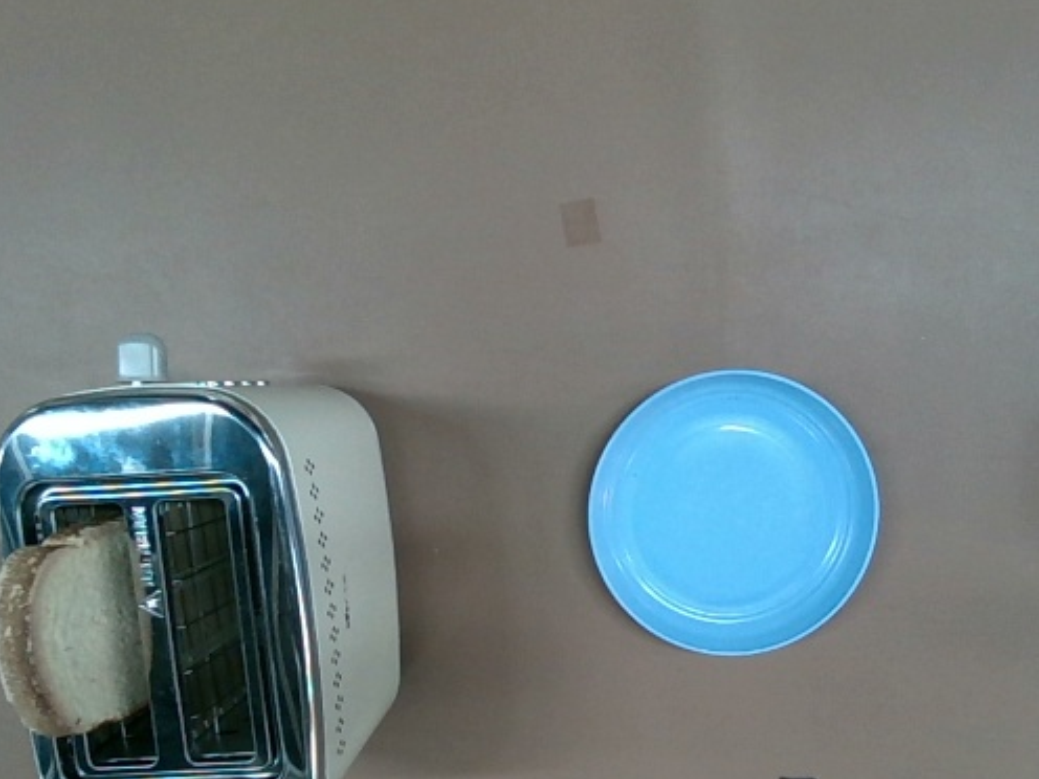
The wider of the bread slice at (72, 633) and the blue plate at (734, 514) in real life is the blue plate.
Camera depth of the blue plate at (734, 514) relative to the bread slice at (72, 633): farther.
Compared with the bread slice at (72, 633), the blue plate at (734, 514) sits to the right in the photo.
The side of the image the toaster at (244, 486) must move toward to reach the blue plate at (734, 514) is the right.
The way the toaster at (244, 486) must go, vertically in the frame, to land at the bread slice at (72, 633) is down.
